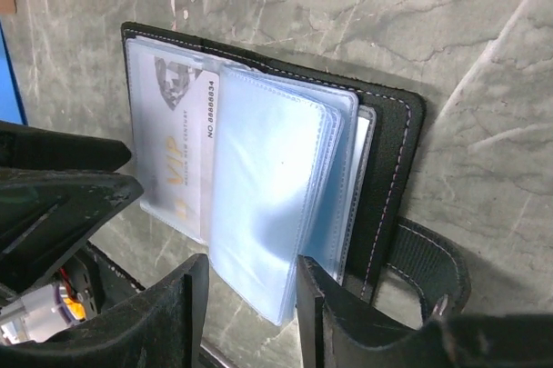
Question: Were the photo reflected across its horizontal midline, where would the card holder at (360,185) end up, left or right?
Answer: Right

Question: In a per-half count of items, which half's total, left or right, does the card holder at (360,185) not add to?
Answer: Left

